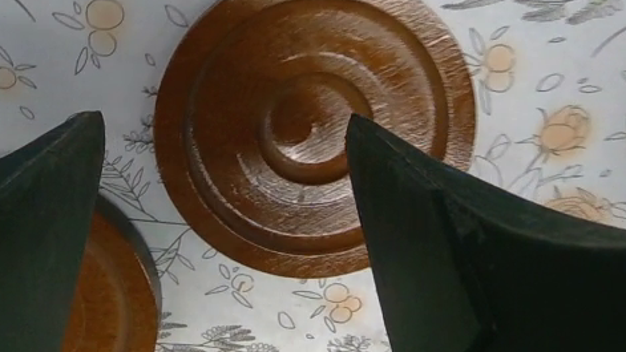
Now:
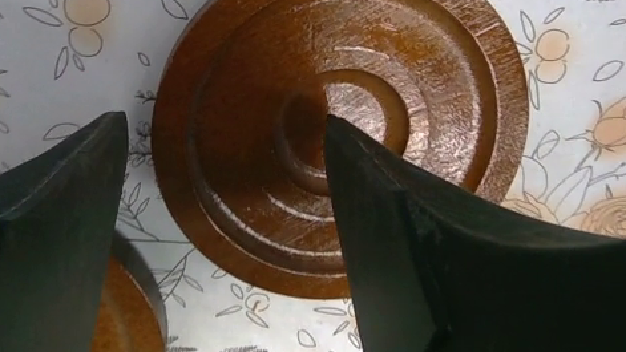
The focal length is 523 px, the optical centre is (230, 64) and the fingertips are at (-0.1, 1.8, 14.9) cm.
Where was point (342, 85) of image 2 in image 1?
[316, 86]
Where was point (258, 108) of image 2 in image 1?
[245, 103]
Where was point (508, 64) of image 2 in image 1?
[456, 71]
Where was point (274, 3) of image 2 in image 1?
[258, 14]
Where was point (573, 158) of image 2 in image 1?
[523, 160]
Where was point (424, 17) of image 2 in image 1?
[385, 30]
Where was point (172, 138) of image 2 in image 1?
[171, 129]
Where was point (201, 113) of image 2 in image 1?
[196, 107]
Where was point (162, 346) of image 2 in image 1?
[157, 318]
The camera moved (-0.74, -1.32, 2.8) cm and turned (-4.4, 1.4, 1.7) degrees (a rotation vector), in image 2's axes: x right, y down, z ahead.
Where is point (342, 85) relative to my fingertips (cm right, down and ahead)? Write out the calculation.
Same point in image 1: (316, 86)
Lens distortion: small
Without the rotation = (316, 86) rotated by (4.4, -1.4, -1.7) degrees = (303, 43)
Parallax in y = 43 - 85 = -42 px
Pixels from centre = 43 - 64 = -21 px
Depth = (focal length * move down - pixels from centre * move ahead) / parallax = (523 * (-1.32) - (-21) * 2.8) / (-42) = (-690.36 - (-58.8)) / (-42) = -631.56 / (-42) = 15.0 cm
Right of the camera = (x - centre x) * depth / focal length = (342 - 230) * 15.0 / 523 = 3.2 cm
Down from the camera = (y - centre y) * depth / focal length = (85 - 64) * 15.0 / 523 = 0.6 cm
Offset = (right, down, depth) - fingertips = (3.2, 0.6, 15.0) - (-0.1, 1.8, 14.9) = (3.3, -1.2, 0.1) cm
Is that point where the fingertips would close? maybe
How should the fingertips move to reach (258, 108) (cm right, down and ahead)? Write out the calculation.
Same point in image 1: (245, 103)
Lens distortion: small
Without the rotation = (245, 103) rotated by (4.4, -1.4, -1.7) degrees = (233, 62)
Parallax in y = 62 - 108 = -46 px
Pixels from centre = 62 - 64 = -2 px
Depth = (focal length * move down - pixels from centre * move ahead) / parallax = (523 * (-1.32) - (-2) * 2.8) / (-46) = (-690.36 - (-5.6)) / (-46) = -684.76 / (-46) = 14.9 cm
Right of the camera = (x - centre x) * depth / focal length = (258 - 230) * 14.9 / 523 = 0.8 cm
Down from the camera = (y - centre y) * depth / focal length = (108 - 64) * 14.9 / 523 = 1.3 cm
Offset = (right, down, depth) - fingertips = (0.8, 1.3, 14.9) - (-0.1, 1.8, 14.9) = (0.9, -0.5, 0.0) cm
Is that point where the fingertips would close? yes
